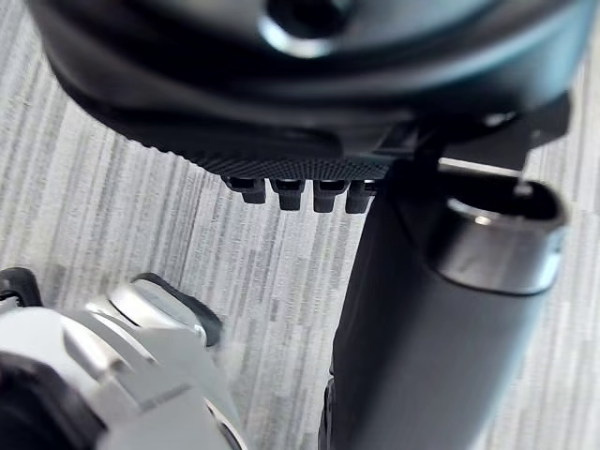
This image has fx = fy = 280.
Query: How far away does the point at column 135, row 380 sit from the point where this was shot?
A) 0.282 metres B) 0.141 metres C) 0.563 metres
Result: B
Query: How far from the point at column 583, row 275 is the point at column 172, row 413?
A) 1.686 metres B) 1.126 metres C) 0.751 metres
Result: B
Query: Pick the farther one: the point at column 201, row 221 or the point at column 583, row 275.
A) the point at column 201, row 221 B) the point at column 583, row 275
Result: B
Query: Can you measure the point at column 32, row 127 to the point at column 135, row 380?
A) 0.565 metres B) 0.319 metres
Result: A
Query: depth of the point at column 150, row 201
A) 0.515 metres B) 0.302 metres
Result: A
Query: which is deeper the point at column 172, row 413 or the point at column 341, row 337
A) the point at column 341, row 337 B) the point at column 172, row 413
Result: B
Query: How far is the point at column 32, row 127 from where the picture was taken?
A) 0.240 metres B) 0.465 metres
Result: B
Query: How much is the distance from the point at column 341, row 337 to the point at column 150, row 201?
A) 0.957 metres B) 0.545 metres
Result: B
